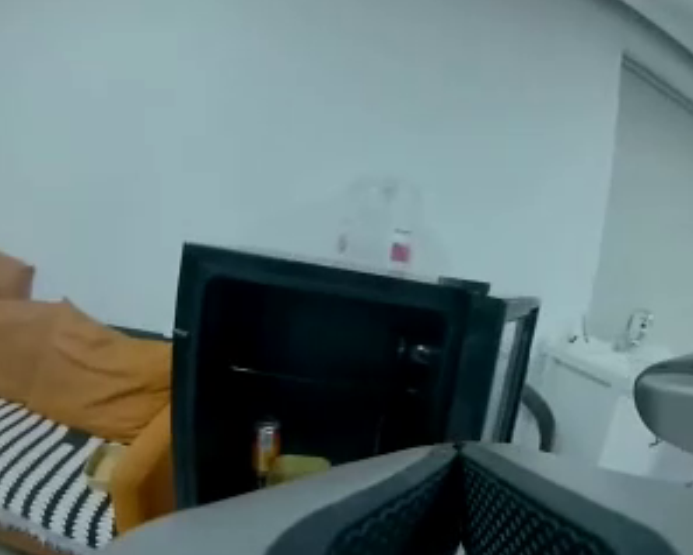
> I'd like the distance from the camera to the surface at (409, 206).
~1.16 m
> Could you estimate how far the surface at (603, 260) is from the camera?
~1.51 m
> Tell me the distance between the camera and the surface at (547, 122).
~1.36 m
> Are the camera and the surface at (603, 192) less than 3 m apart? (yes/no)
yes
